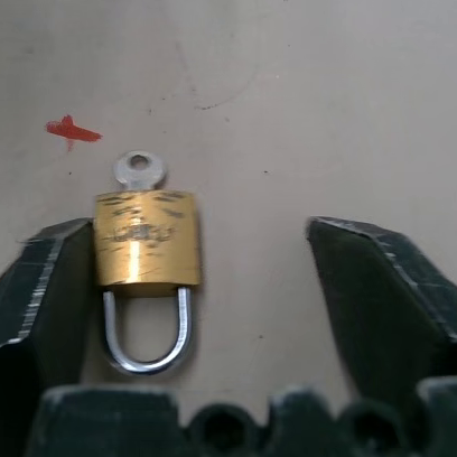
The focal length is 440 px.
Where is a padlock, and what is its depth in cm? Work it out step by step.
Location: (145, 223)
Edge pixels: (98, 266), (198, 259)
Apparent size = sqrt((198 - 98)^2 + (266 - 259)^2) = 100 px
True size ≈ 2.3 cm
Depth = focal length * true size / apparent size = 440 * 2.3 / 100 = 10.1 cm
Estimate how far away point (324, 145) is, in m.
0.120
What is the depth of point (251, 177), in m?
0.116
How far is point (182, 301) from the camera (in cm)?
9.7
